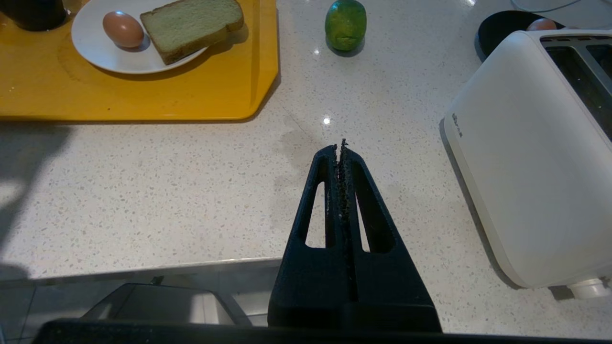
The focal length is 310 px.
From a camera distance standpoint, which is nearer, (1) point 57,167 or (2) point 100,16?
(1) point 57,167

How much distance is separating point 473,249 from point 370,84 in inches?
9.65

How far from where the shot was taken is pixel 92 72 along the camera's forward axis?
1.368ft

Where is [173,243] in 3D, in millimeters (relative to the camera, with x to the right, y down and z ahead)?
(-139, 72, 318)

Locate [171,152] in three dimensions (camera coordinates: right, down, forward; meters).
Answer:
(-0.160, -0.026, 0.363)

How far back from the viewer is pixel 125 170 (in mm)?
350

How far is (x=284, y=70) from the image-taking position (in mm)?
436

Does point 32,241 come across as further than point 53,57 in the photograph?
No

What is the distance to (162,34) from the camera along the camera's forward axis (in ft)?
1.37

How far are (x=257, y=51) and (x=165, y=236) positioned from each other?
10.16 inches

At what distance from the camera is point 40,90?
398 millimetres

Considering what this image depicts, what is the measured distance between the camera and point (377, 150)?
381mm

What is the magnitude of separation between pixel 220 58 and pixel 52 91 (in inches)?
8.62

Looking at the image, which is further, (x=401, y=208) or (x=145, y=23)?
(x=145, y=23)

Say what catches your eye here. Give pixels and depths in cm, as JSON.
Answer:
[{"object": "white toaster", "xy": [535, 153], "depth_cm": 26.7}]

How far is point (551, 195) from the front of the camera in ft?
0.84

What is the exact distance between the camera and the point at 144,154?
1.183 feet

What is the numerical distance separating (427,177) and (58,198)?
418mm
